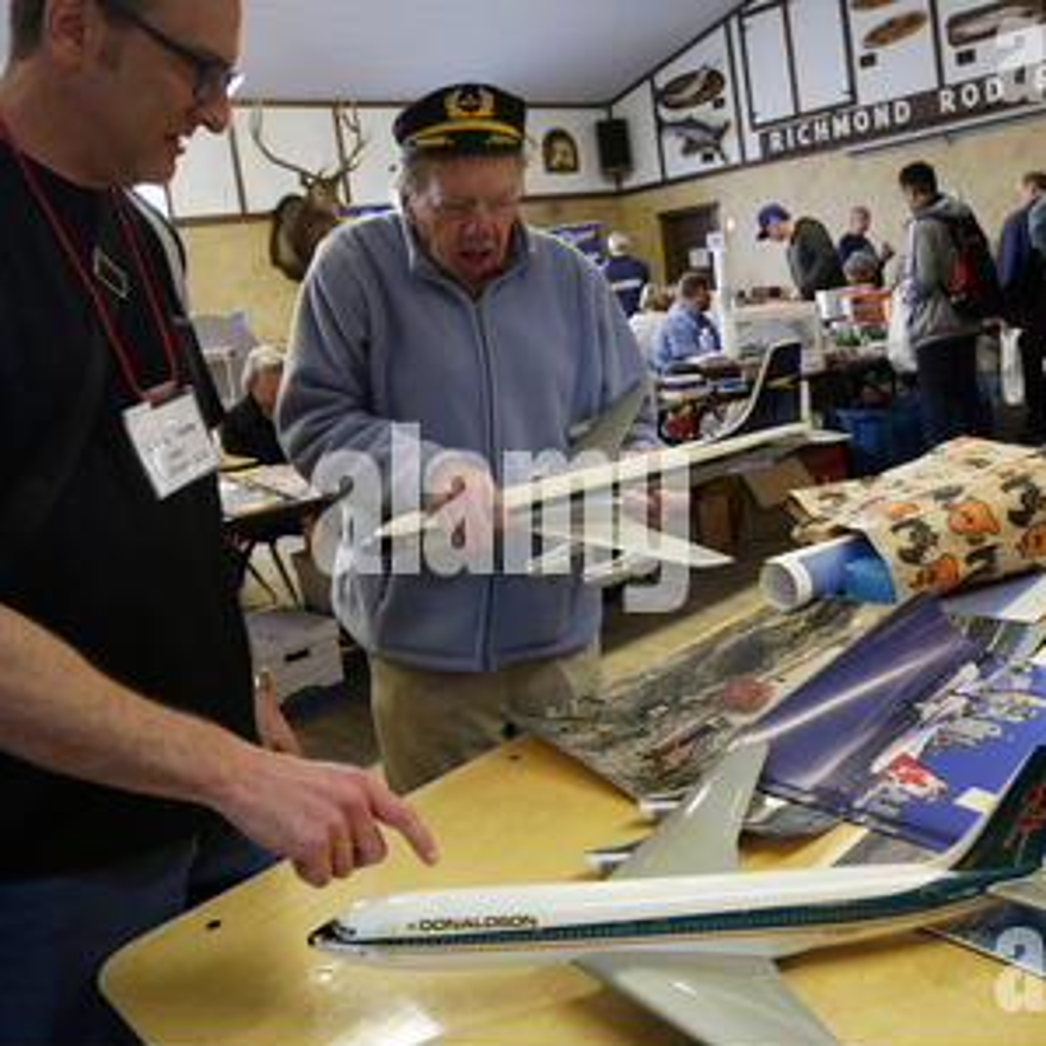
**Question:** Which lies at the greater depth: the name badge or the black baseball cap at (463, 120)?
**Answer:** the black baseball cap

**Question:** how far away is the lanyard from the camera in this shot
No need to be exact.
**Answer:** about 125 cm

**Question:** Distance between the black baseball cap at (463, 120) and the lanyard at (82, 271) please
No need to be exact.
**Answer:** about 69 cm

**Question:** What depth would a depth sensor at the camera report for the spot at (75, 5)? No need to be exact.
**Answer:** about 115 cm

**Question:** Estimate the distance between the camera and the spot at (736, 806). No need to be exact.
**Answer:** about 130 cm

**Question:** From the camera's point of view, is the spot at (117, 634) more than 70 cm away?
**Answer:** yes

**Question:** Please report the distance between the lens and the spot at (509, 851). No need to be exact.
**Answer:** about 134 cm

